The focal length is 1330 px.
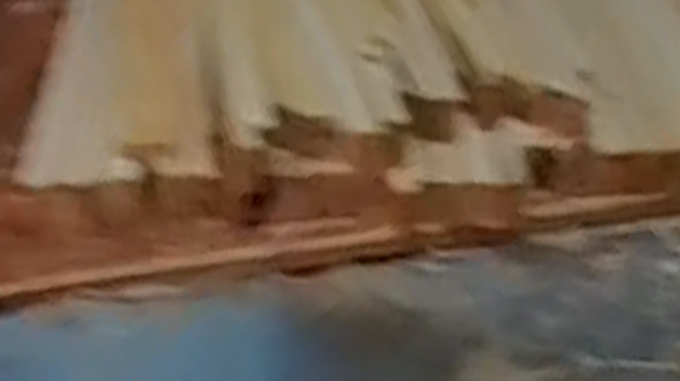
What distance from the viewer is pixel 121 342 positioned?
2.921 ft

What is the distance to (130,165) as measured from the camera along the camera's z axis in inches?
38.91

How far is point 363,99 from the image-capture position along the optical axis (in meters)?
0.981

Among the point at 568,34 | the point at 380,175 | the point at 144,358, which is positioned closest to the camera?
the point at 144,358

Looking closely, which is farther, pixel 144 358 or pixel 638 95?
pixel 638 95

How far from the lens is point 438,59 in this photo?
1.034m

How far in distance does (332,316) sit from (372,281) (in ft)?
0.156

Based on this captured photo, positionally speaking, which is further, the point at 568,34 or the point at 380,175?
the point at 568,34

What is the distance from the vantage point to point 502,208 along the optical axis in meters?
0.954

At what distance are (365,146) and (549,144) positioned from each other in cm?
17.4

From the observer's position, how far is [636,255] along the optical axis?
38.80 inches

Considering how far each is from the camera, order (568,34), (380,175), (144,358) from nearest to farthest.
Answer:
(144,358), (380,175), (568,34)

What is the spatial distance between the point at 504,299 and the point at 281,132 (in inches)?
8.05

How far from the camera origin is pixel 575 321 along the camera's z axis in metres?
0.929

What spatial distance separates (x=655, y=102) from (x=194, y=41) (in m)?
0.367

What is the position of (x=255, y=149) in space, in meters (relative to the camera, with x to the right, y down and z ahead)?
(-0.058, -0.028, 0.927)

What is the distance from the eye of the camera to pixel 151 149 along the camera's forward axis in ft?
3.245

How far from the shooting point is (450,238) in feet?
3.213

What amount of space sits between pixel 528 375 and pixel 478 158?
0.179m

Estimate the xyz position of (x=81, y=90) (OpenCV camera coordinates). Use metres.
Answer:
(-0.201, -0.078, 1.067)

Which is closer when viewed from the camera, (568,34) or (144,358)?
(144,358)

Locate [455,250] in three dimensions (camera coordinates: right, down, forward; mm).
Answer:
(85, 44, 981)

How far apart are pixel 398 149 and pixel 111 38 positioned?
27.3cm
